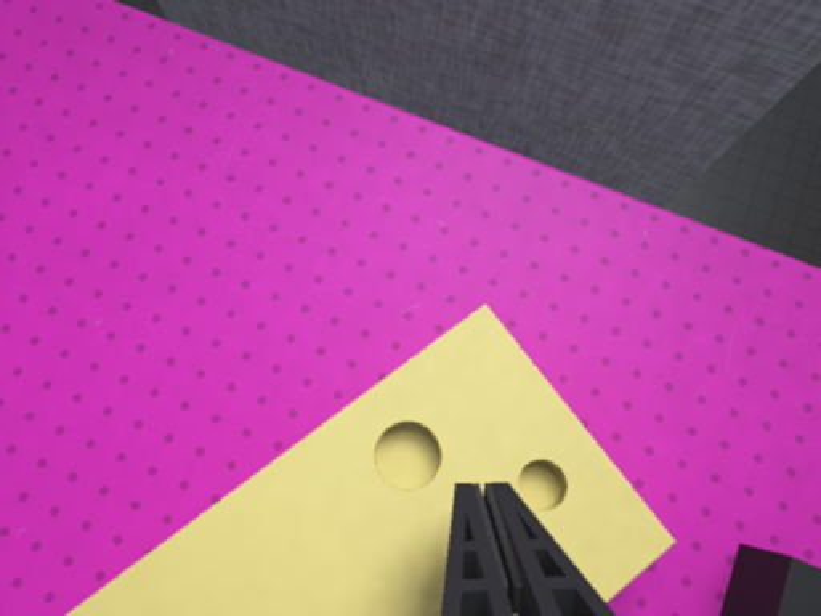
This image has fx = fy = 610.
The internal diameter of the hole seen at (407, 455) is 2.0 centimetres.
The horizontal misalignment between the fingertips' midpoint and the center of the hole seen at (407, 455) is 2.0 centimetres.
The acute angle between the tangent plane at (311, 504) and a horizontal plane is 0°.
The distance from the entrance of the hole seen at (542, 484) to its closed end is 0.8 centimetres.
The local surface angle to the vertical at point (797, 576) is 89°.
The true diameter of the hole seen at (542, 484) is 1.4 centimetres.
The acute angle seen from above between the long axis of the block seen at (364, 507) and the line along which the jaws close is 36°.
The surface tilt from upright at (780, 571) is 1°.
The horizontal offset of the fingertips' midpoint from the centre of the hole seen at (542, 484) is 2.1 centimetres.
